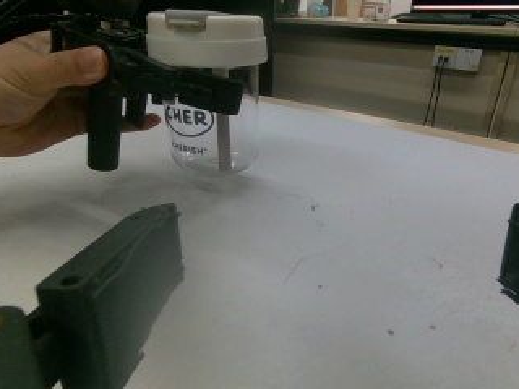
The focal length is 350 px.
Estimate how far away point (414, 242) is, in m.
0.239
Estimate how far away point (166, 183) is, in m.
0.309
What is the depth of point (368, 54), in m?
1.493
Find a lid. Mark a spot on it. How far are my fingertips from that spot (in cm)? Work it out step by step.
Where the fingertips would meet: pixel (336, 221), depth ≈ 11.2 cm
Lid: pixel (197, 38), depth ≈ 22.0 cm
Forward = object depth - fingertip depth = 22.0 - 11.2 = 10.8 cm
Right of the fingertips ≈ -7.9 cm
Down from the fingertips ≈ -10.7 cm
Total distance = sqrt(forward^2 + right^2 + down^2) = sqrt(10.8^2 + (-7.9)^2 + (-10.7)^2) = 17.1 cm
